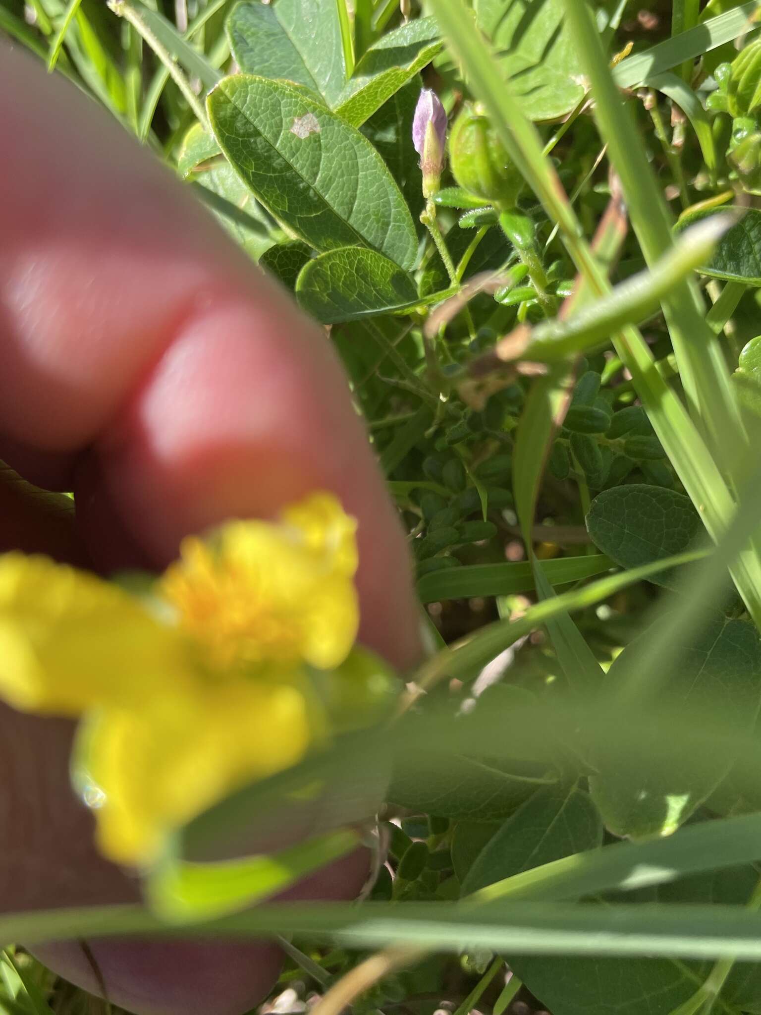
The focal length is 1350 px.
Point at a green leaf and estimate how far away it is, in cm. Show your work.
Pixel: (310, 167)
Edges: (215, 88), (414, 257)
Span in pixels = √((414 - 215)² + (257 - 88)²) = 261 px
Actual span ≈ 3.0 cm
Distance = focal length × actual span / span in pixels = 1350 × 3.0 / 261 = 15.5 cm
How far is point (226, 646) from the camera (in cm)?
10.6
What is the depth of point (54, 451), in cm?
15.0
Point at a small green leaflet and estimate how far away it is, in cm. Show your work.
Pixel: (353, 285)
Edges: (297, 286), (414, 285)
Span in pixels = √((414 - 297)² + (286 - 285)²) = 117 px
Actual span ≈ 1.3 cm
Distance = focal length × actual span / span in pixels = 1350 × 1.3 / 117 = 15.0 cm
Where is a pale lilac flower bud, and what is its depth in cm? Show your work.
Pixel: (429, 138)
Edges: (428, 88), (431, 196)
Span in pixels = √((431 - 428)² + (196 - 88)²) = 108 px
Actual span ≈ 1.2 cm
Distance = focal length × actual span / span in pixels = 1350 × 1.2 / 108 = 15.0 cm
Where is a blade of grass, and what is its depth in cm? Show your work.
Pixel: (533, 619)
Edges: (411, 694), (703, 550)
Span in pixels = √((703 - 411)² + (694 - 550)²) = 326 px
Actual span ≈ 2.7 cm
Distance = focal length × actual span / span in pixels = 1350 × 2.7 / 326 = 11.2 cm
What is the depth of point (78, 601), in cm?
10.4
